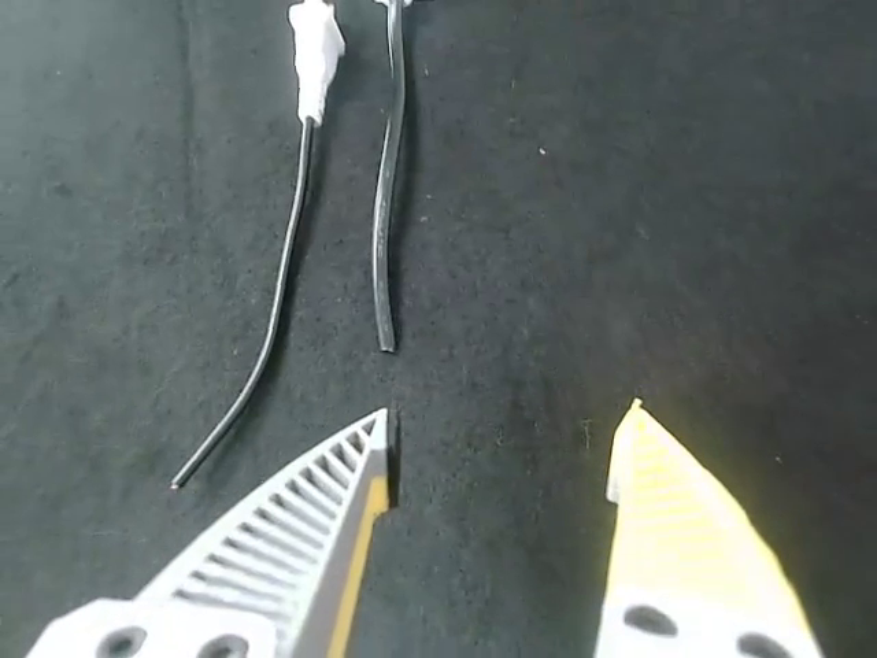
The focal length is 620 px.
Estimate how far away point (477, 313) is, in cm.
18.7
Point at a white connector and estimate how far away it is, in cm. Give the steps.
Pixel: (318, 37)
Edges: (295, 64), (338, 59)
Apparent span = √((338 − 295)² + (64 − 59)²) = 43 px
True span ≈ 1.6 cm
Depth = focal length × true span / apparent span = 620 × 1.6 / 43 = 23.1 cm
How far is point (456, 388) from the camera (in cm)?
18.0
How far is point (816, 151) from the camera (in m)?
0.180
